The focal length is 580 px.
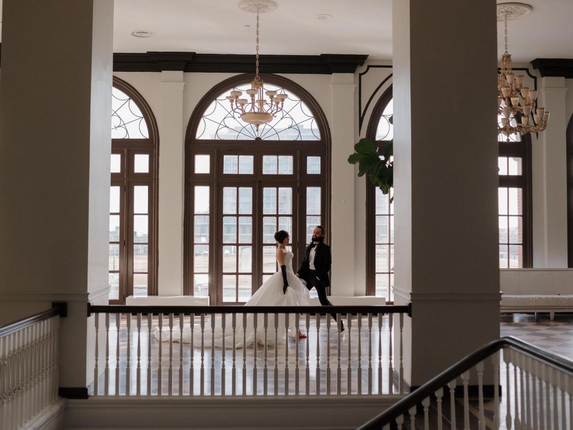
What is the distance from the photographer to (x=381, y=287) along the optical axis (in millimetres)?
10784

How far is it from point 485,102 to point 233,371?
3.37m

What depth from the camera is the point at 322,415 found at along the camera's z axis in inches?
201

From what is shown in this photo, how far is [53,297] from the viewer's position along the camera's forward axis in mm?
5207

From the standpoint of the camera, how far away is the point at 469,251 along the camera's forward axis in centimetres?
529

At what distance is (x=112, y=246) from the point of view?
10.7 metres

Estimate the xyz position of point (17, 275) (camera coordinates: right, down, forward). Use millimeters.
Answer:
(-2408, 545, 5210)

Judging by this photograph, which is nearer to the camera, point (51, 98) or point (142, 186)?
point (51, 98)

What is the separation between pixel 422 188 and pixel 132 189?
6.77 m

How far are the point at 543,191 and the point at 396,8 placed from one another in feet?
21.4

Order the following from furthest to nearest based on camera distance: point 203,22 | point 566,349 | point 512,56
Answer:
point 512,56 → point 203,22 → point 566,349

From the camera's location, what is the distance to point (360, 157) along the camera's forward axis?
684 cm

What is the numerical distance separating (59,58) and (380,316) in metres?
3.79

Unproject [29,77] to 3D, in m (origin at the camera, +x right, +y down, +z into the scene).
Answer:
(-2.33, -1.24, 5.28)

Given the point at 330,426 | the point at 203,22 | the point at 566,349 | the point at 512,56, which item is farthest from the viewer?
the point at 512,56

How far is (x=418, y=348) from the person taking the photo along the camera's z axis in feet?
17.2

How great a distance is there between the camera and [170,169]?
10.5 metres

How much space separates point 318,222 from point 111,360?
516cm

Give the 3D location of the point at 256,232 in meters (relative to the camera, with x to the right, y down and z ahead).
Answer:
(-0.55, 0.32, 10.72)

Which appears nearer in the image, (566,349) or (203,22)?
(566,349)

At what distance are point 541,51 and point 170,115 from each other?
6795 mm

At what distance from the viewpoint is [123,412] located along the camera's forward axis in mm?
5110
